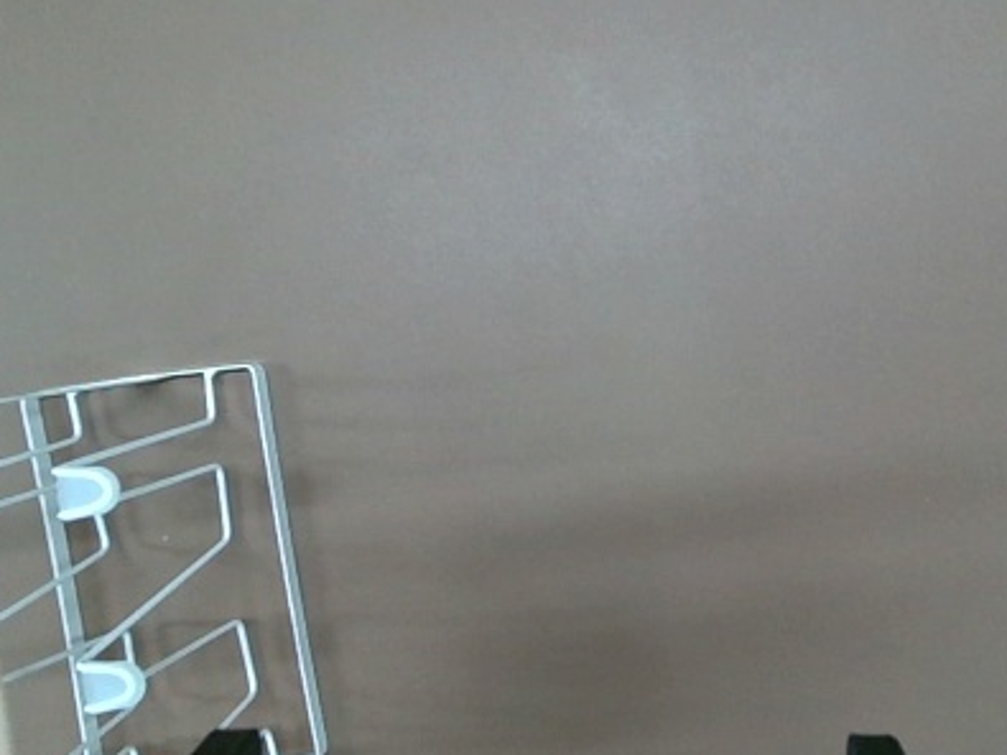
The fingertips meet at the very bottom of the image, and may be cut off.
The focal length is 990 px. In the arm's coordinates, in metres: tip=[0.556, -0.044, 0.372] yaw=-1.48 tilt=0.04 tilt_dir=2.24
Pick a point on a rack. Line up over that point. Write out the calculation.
Rack: pixel (182, 580)
Going straight down, the gripper lands at: (624, 417)
Gap right in the picture ≈ -0.246 m
Gap up in the picture ≈ -0.085 m
Picture right, in the arm's axes = (cos(yaw), sin(yaw)) = (cos(-1.48), sin(-1.48)) = (0.091, -0.996)
Picture up, in the arm's axes = (-sin(yaw), cos(yaw)) = (0.996, 0.091)
Move = gap right · picture right + gap up · picture up = -0.246 · (0.091, -0.996) + (-0.085) · (0.996, 0.091) = (-0.107, 0.237) m
New position = tip + move = (0.556, -0.044) + (-0.107, 0.237) = (0.449, 0.193) m
Length of the move = √((-0.107)² + 0.237²) = 0.260 m
Lined up to begin with (within 0.02 m)? 0.260 ≥ 0.02, so no
